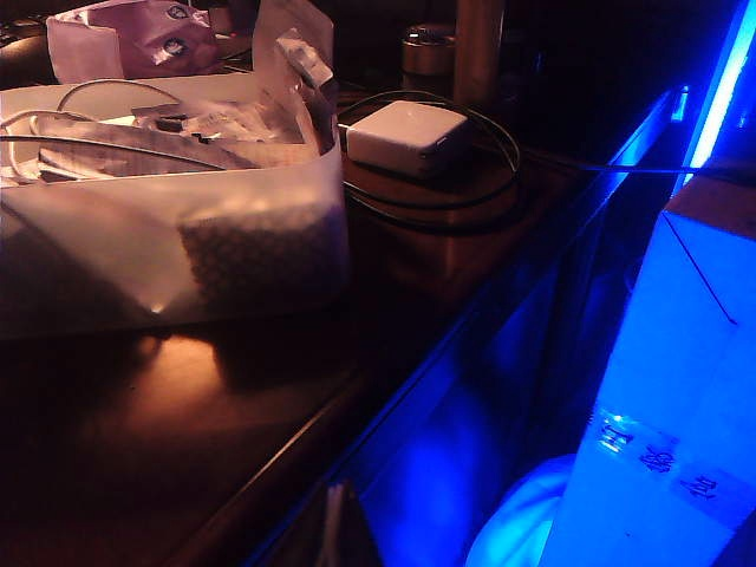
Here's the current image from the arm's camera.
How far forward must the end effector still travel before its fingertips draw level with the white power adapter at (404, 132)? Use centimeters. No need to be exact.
35 centimeters
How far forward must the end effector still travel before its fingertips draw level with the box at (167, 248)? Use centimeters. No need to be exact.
16 centimeters
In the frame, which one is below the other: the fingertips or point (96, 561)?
point (96, 561)
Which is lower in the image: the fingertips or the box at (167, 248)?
the fingertips
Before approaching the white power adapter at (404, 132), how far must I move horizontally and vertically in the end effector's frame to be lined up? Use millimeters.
17 millimeters right, then 37 millimeters down
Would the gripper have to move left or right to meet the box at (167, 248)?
left
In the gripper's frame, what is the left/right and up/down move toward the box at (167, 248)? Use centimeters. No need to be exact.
10 centimeters left, then 4 centimeters down
